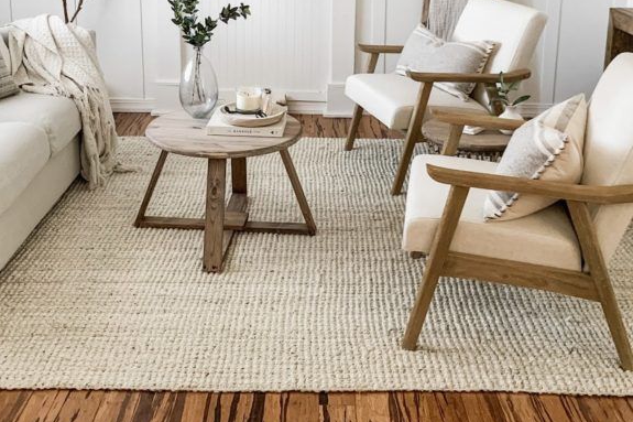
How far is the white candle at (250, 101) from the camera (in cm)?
321.9
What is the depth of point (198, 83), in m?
3.295
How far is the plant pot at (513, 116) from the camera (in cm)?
333.1
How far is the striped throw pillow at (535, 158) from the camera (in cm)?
237.1
